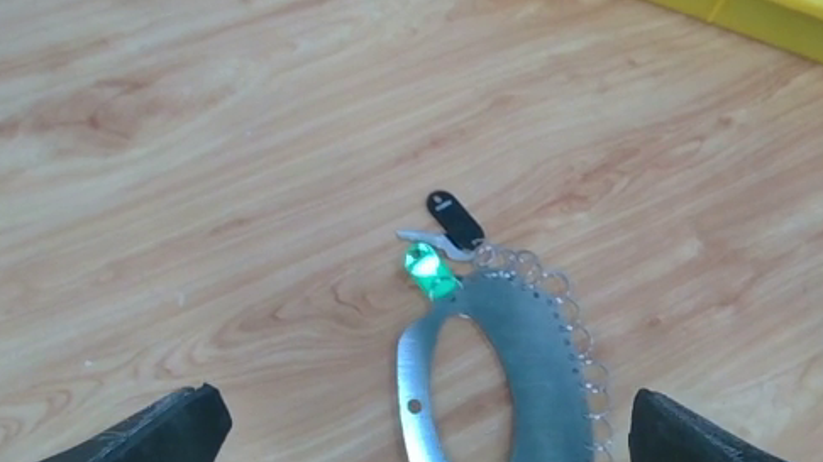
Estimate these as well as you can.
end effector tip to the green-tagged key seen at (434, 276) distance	32.0cm.
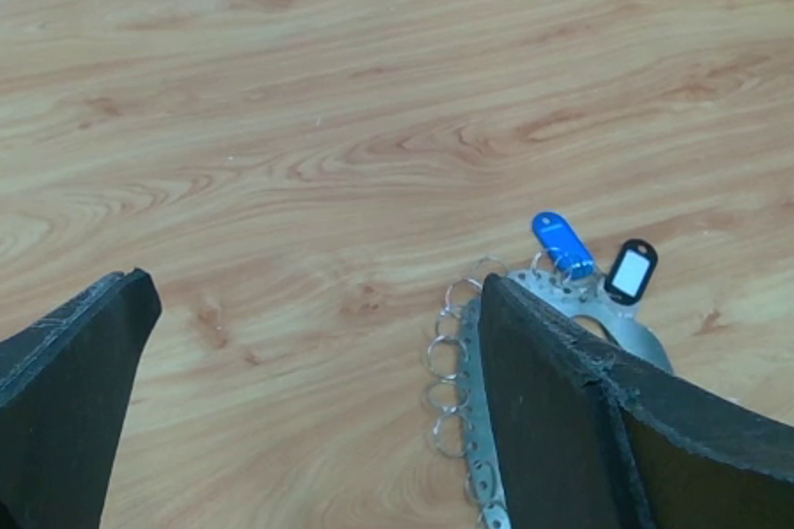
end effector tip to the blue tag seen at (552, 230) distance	34.4cm.
